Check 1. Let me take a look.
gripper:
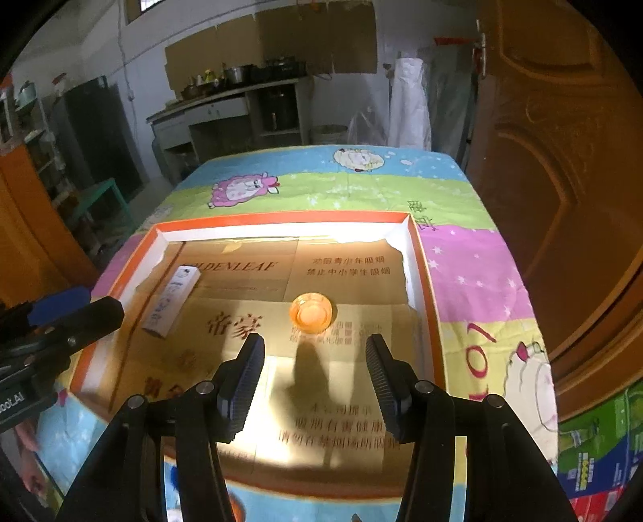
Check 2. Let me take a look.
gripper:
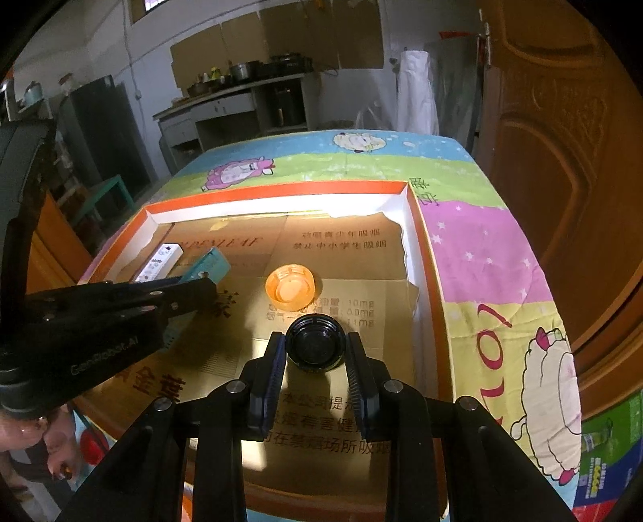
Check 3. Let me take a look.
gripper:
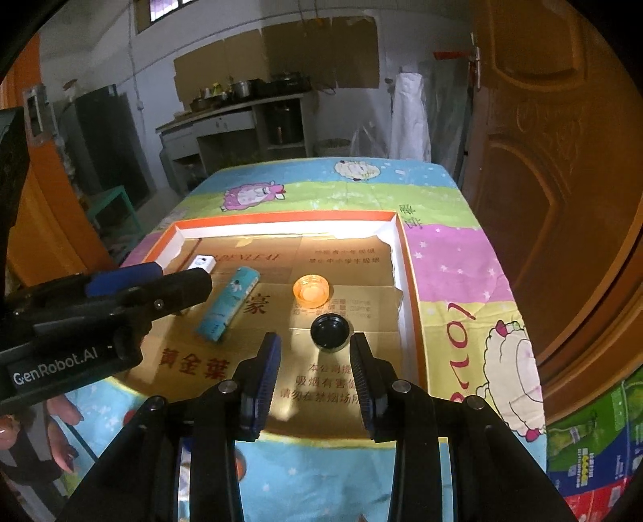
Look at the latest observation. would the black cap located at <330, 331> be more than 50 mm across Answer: No.
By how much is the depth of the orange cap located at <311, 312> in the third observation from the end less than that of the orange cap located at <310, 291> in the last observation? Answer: 37 mm.
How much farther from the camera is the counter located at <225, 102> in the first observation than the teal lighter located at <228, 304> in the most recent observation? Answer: 1024 mm.
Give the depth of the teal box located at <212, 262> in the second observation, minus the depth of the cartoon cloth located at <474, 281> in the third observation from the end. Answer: -36 mm.
